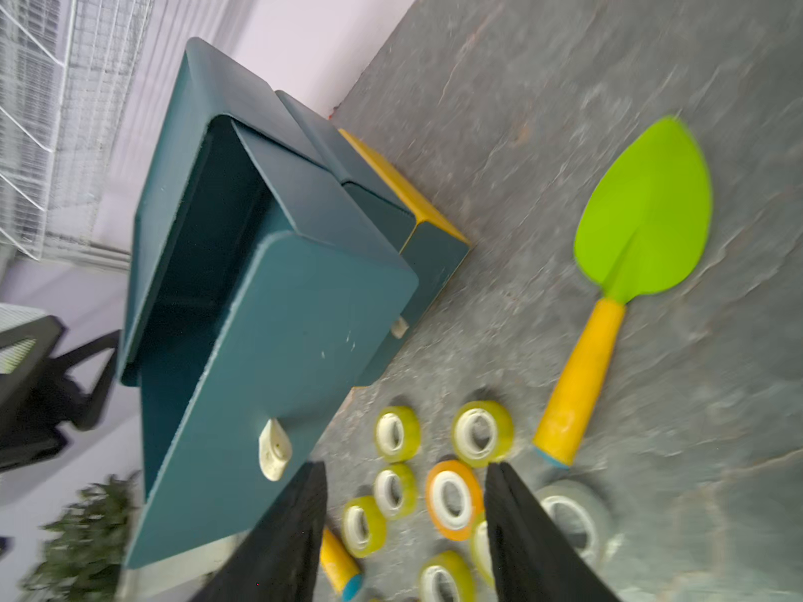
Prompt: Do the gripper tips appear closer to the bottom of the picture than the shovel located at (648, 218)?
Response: Yes.

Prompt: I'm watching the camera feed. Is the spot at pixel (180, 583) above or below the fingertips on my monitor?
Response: In the 2D image, the spot at pixel (180, 583) is below the fingertips.

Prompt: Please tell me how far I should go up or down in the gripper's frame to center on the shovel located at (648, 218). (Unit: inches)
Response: Move 1.2 inches up.

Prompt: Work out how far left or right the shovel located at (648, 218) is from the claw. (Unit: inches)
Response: Maybe 6.2 inches to the right.

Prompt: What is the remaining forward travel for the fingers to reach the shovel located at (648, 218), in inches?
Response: Close to 6.0 inches.

